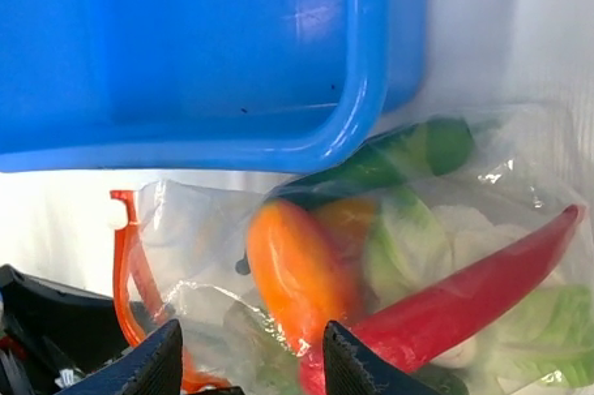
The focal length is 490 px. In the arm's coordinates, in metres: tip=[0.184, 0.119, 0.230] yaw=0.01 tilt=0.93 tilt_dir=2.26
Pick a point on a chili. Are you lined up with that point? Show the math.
Chili: pixel (458, 301)
Spot straight below the gripper: (393, 262)
Offset right in the image ≈ 0.035 m
Offset up in the image ≈ -0.011 m
Image right, in the arm's axes = (cos(yaw), sin(yaw)) = (cos(0.01), sin(0.01)) = (1.000, 0.010)
Image up, in the arm's axes = (-sin(yaw), cos(yaw)) = (-0.010, 1.000)
Move = offset right × image right + offset up × image up = 0.035 × (1.000, 0.010) + (-0.011) × (-0.010, 1.000) = (0.035, -0.011) m
Target = tip + move = (0.184, 0.119) + (0.035, -0.011) = (0.219, 0.108) m
Length of the move = √(0.035² + (-0.011)²) = 0.037 m
Lined up (within 0.02 m)? 0.037 ≥ 0.02, so no
